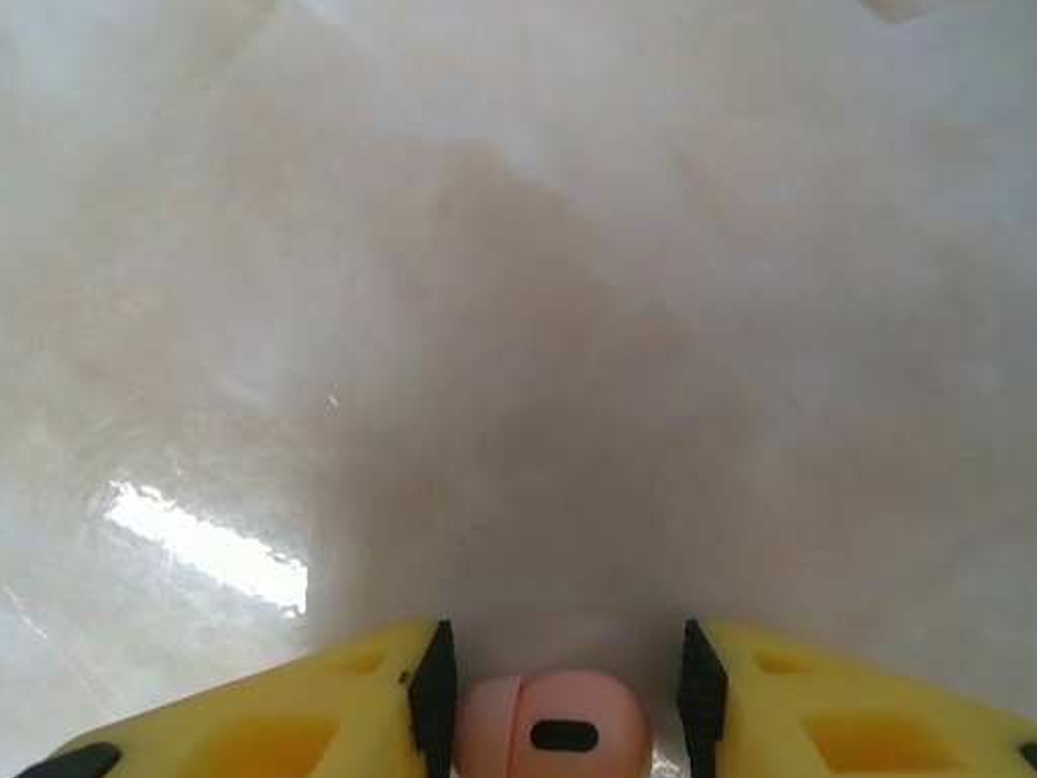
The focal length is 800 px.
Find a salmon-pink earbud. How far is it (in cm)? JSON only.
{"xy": [553, 742], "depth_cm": 8.5}
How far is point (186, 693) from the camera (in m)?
0.094
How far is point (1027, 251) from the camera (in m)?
0.086
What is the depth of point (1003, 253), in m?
0.086
